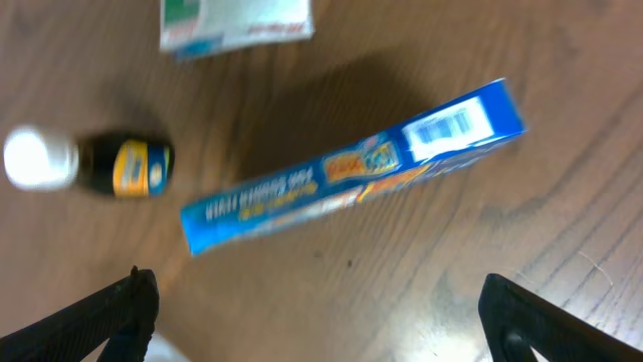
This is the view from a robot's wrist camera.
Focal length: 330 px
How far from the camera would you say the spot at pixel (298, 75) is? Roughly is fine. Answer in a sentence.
The depth of the spot at pixel (298, 75) is 26cm.

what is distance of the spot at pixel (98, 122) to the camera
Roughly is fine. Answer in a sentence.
From the lens, the spot at pixel (98, 122) is about 30cm away.

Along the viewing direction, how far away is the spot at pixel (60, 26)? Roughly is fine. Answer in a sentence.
From the lens, the spot at pixel (60, 26) is about 31cm away.

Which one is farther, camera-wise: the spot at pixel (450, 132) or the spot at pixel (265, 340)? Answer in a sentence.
In terms of distance to the camera, between the spot at pixel (450, 132) and the spot at pixel (265, 340) the larger belongs to the spot at pixel (265, 340).

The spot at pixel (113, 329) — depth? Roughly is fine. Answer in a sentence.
Judging by eye, the spot at pixel (113, 329) is 8cm from the camera.

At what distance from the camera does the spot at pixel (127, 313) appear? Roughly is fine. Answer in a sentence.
Measured from the camera, the spot at pixel (127, 313) is 8cm away.

